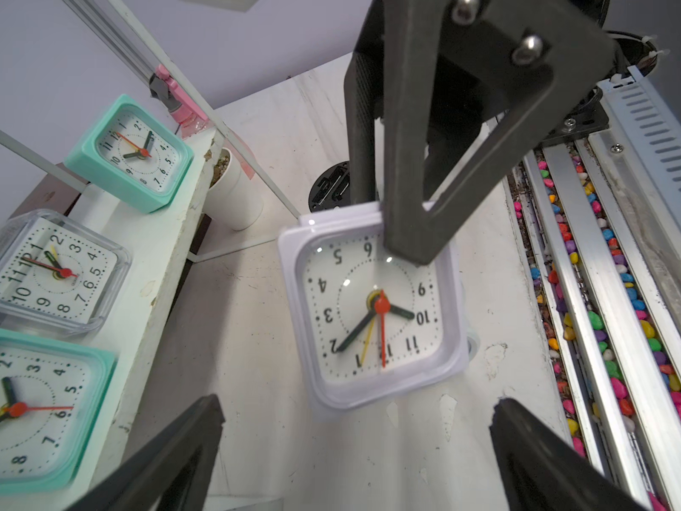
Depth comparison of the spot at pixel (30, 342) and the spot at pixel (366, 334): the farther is the spot at pixel (30, 342).
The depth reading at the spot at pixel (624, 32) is 0.32 metres.
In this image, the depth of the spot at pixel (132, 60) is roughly 0.69 metres.
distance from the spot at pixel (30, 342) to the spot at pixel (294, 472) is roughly 0.21 metres
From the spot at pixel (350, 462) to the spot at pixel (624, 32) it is 0.54 metres.
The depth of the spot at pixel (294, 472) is 0.26 metres.
